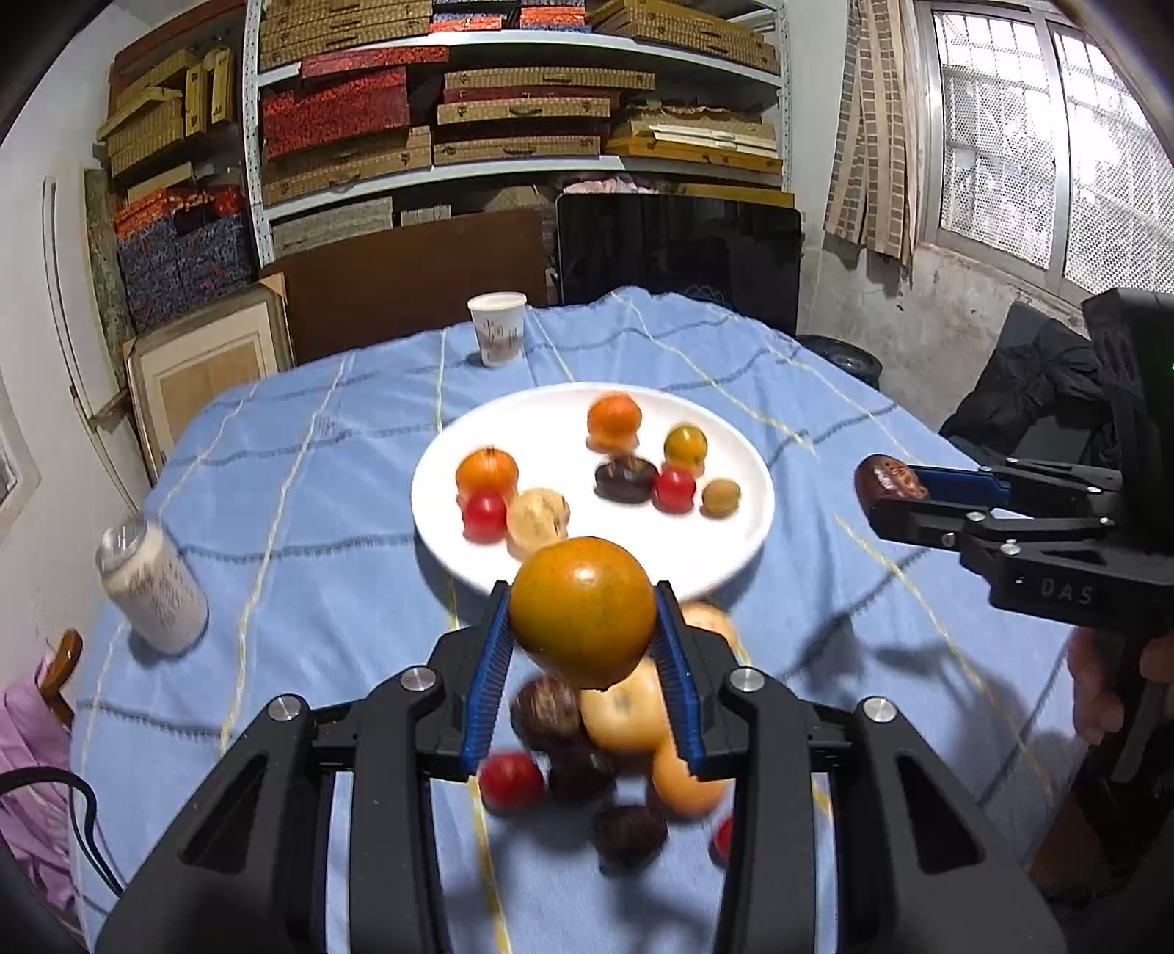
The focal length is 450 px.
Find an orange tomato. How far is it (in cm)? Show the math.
Location: (486, 468)
Opposite edges: (455, 477), (518, 473)
Size in pixels = sqrt((518 - 455)^2 + (477 - 473)^2) = 63 px
Real size ≈ 4.4 cm
Depth = focal length * real size / size in pixels = 450 * 4.4 / 63 = 31.4 cm
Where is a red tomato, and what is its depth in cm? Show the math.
Location: (483, 514)
Opposite edges: (484, 492), (484, 543)
Size in pixels = 543 - 492 = 51 px
Real size ≈ 3.4 cm
Depth = focal length * real size / size in pixels = 450 * 3.4 / 51 = 30.0 cm
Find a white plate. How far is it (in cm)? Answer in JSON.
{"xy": [695, 551], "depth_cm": 29.0}
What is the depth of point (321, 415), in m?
0.47
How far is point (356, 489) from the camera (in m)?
0.36
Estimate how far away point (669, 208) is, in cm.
126.0
